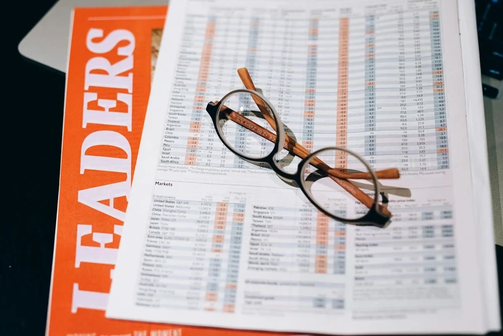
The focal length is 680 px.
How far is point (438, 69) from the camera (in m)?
0.440
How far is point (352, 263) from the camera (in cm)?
40.4
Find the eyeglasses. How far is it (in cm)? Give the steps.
Position in the image: (312, 168)
Opposite edges: (209, 103), (390, 217)
Apparent size = √((390 − 209)² + (217 − 103)²) = 214 px
Real size ≈ 13.4 cm
Depth = focal length × real size / apparent size = 680 × 13.4 / 214 = 42.6 cm
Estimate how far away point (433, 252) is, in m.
0.398
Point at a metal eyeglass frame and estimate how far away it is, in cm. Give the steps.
Position in the image: (302, 166)
Opposite edges: (209, 102), (387, 224)
Apparent size = √((387 − 209)² + (224 − 102)²) = 216 px
Real size ≈ 13.2 cm
Depth = focal length × real size / apparent size = 680 × 13.2 / 216 = 41.6 cm
